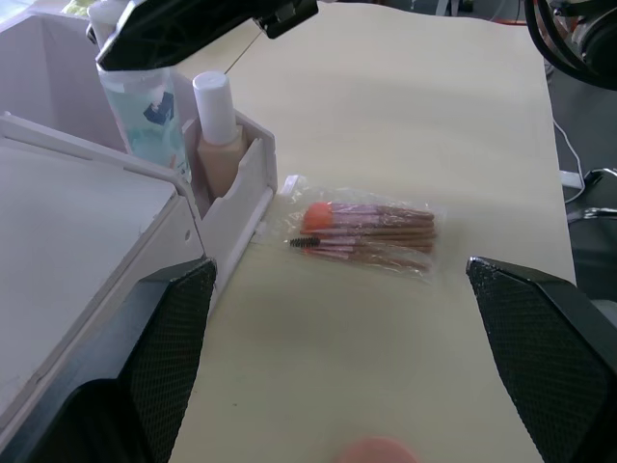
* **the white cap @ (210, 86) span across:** 0.9 inches
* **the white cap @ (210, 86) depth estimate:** 9.5 inches
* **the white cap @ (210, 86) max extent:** 1.9 inches
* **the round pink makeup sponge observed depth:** 8.4 inches
